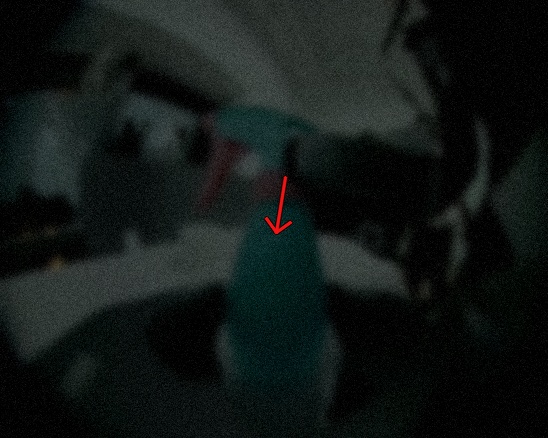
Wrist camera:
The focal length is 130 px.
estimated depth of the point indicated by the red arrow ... 62 mm
